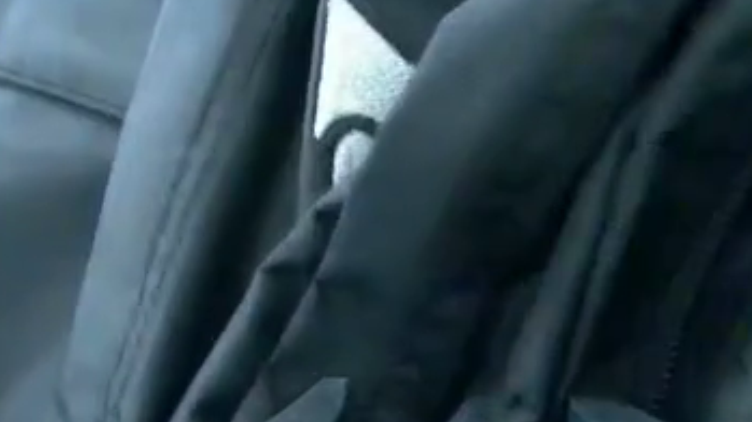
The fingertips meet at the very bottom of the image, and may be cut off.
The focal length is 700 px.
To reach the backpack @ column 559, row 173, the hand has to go right.
